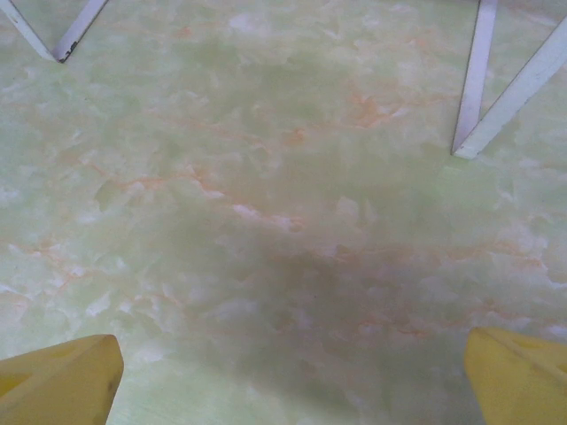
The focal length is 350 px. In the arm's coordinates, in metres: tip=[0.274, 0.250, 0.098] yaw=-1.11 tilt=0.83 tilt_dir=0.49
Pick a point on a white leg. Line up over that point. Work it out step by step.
White leg: pixel (550, 57)
Where the gripper would land: (298, 352)
Offset right in the picture ≈ 0.102 m
Offset up in the picture ≈ 0.102 m
Picture right, in the arm's axes = (cos(yaw), sin(yaw)) = (cos(-1.11), sin(-1.11)) = (0.445, -0.896)
Picture up, in the arm's axes = (-sin(yaw), cos(yaw)) = (0.896, 0.445)
Move = offset right × picture right + offset up × picture up = 0.102 × (0.445, -0.896) + 0.102 × (0.896, 0.445) = (0.137, -0.046) m
New position = tip + move = (0.274, 0.250) + (0.137, -0.046) = (0.411, 0.204) m
Distance to move = √(0.137² + (-0.046)²) = 0.145 m
Lined up before moving (within 0.02 m)? 0.145 ≥ 0.02, so no
